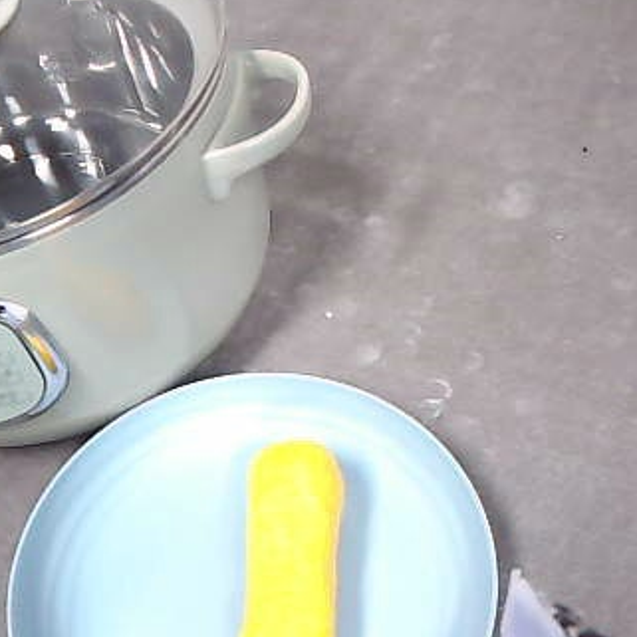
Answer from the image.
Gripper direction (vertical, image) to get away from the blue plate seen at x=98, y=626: up.
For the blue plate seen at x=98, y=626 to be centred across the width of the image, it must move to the right.
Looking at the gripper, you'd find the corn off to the right in this shot.
